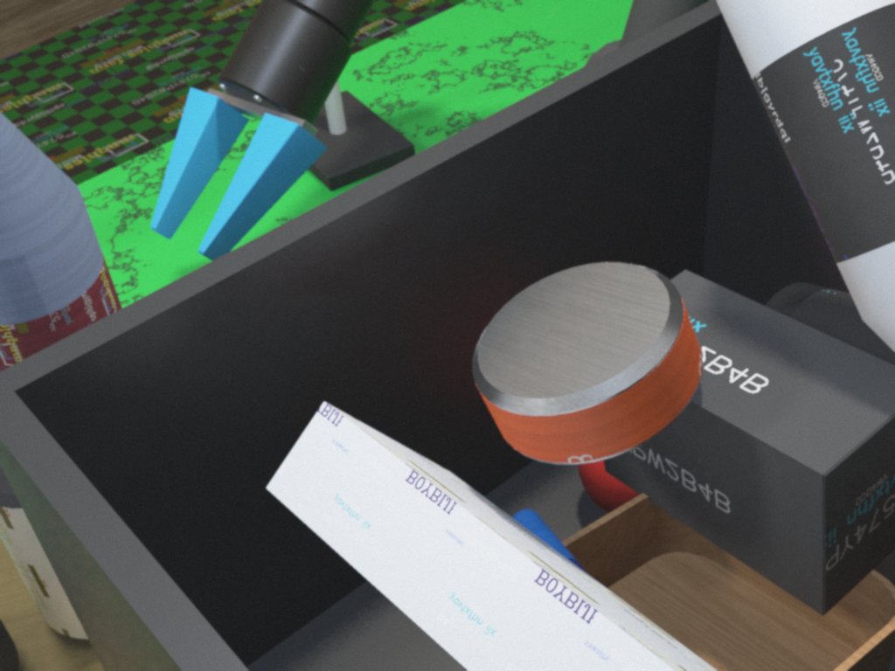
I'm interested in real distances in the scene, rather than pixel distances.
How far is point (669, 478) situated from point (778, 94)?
0.169 metres

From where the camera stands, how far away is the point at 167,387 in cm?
44.0

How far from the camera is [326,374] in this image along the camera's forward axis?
49.6cm

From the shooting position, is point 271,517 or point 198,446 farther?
point 271,517

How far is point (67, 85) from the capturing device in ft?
8.874

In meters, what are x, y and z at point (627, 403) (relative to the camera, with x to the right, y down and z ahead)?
(0.064, 0.024, 0.408)

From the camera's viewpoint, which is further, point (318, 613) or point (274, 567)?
point (318, 613)

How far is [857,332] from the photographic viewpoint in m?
0.485

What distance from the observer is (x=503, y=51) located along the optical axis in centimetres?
101.7

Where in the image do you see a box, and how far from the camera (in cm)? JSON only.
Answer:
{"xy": [777, 448], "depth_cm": 41.5}

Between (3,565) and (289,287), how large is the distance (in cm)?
28.2

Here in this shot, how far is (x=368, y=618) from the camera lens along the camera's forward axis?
0.572 meters

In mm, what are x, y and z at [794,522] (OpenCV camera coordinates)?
(131, 70, 430)

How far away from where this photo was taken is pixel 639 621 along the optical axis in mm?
386

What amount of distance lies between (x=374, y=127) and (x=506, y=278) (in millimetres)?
395

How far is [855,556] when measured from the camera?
1.456 ft

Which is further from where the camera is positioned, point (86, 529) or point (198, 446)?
point (198, 446)

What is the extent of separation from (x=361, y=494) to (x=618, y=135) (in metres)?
0.245
